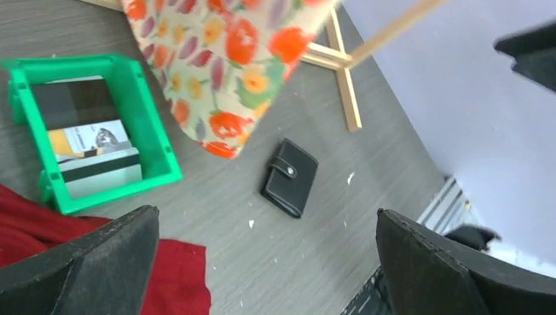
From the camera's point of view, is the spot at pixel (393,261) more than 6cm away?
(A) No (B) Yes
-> (B) Yes
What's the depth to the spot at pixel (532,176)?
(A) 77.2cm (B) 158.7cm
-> (A) 77.2cm
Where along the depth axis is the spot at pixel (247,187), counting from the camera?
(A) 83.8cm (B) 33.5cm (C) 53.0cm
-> (C) 53.0cm
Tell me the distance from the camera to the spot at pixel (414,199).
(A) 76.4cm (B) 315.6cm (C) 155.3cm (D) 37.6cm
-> (A) 76.4cm
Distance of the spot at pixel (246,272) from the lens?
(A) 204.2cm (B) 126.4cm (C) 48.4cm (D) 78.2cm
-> (C) 48.4cm
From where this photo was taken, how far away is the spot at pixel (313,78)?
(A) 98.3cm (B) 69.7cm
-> (B) 69.7cm
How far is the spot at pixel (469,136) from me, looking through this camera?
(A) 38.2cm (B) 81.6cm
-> (B) 81.6cm
